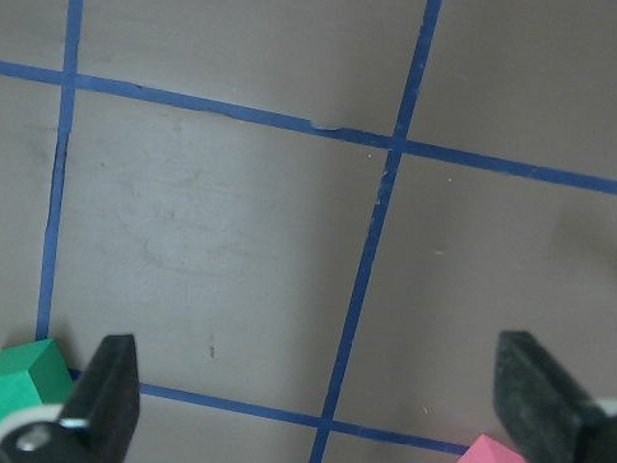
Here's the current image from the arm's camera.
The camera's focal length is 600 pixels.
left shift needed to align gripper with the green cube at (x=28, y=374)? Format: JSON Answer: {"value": true}
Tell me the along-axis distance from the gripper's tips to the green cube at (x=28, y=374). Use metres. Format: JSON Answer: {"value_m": 0.248}
